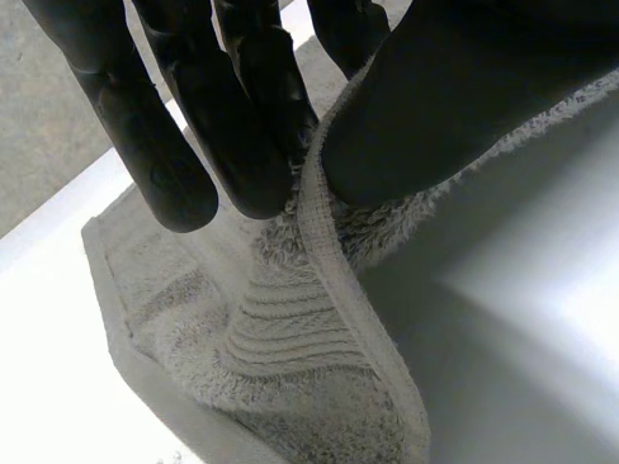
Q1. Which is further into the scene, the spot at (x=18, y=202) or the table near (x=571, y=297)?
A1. The spot at (x=18, y=202) is further away.

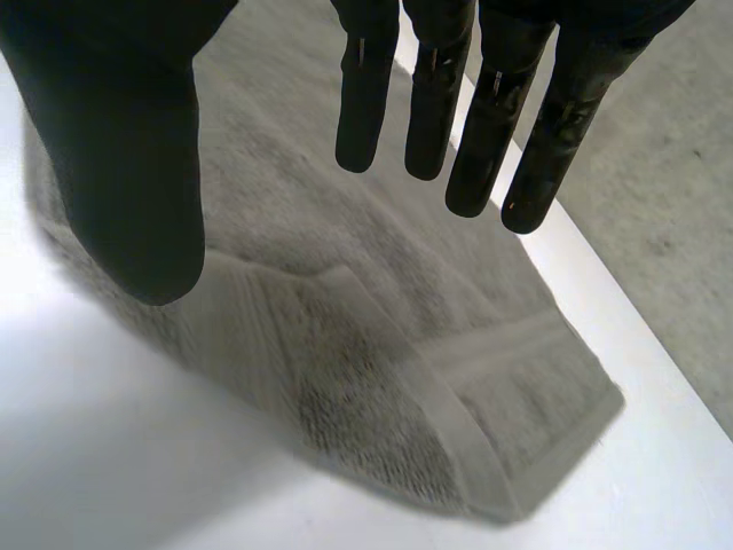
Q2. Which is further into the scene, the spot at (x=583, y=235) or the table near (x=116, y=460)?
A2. The spot at (x=583, y=235) is further away.

